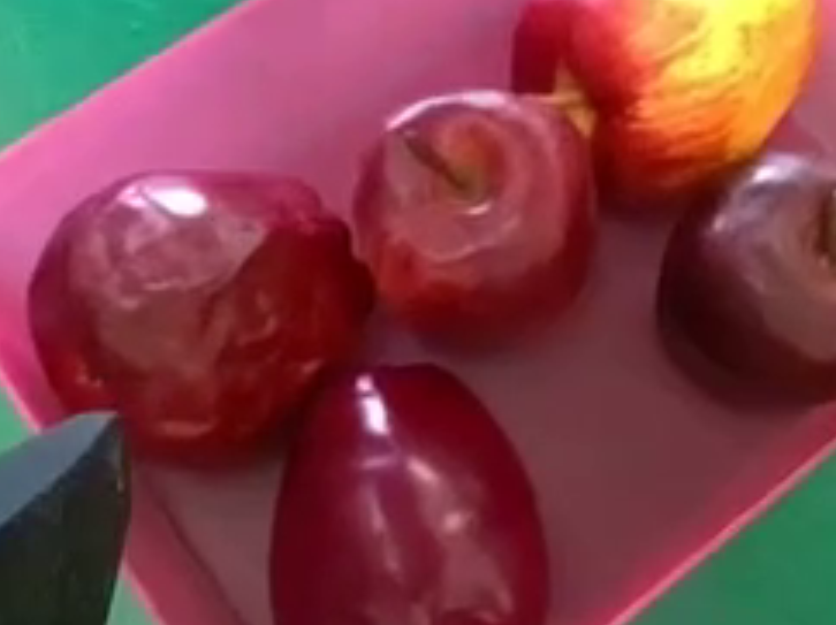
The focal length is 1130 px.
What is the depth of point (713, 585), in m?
0.321
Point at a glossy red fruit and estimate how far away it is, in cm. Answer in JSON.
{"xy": [409, 561], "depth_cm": 26.0}
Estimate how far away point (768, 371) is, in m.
0.280
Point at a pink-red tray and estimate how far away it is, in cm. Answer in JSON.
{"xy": [378, 29], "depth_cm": 34.4}
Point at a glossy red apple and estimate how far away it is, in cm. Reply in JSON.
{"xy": [478, 184], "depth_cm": 27.9}
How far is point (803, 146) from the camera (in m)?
0.340
